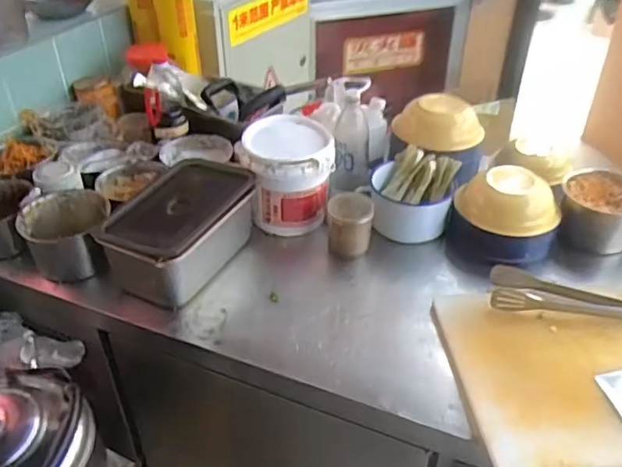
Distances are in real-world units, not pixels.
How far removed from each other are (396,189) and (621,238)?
43.9 centimetres

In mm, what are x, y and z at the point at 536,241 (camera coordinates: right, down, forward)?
(419, 15, 1099)

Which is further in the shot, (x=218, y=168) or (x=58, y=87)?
(x=58, y=87)

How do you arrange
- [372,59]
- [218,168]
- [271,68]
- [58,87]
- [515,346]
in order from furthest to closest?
[372,59]
[271,68]
[58,87]
[218,168]
[515,346]

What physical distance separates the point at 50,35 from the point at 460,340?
104.0 centimetres

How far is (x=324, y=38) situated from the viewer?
7.290ft

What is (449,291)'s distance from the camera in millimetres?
1007

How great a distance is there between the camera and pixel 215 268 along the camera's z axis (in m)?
1.02

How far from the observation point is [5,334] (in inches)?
41.49

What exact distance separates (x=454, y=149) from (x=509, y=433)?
61.2cm

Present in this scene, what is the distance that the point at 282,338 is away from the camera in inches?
36.98

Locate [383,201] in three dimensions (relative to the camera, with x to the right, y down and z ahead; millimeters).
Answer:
(137, -60, 1114)

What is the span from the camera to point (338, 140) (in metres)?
1.12

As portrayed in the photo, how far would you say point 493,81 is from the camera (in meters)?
2.36

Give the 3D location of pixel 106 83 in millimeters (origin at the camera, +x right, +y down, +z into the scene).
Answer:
(-468, -342, 1353)

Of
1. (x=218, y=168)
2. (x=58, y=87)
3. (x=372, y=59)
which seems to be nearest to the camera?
(x=218, y=168)

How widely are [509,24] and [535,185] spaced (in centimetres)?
141.3

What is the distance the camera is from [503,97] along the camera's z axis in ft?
7.88

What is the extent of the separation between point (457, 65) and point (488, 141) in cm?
37.5

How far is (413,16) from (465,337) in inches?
65.14

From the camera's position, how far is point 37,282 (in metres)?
1.02

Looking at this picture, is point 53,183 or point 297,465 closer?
point 53,183

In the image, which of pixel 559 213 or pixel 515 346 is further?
pixel 559 213
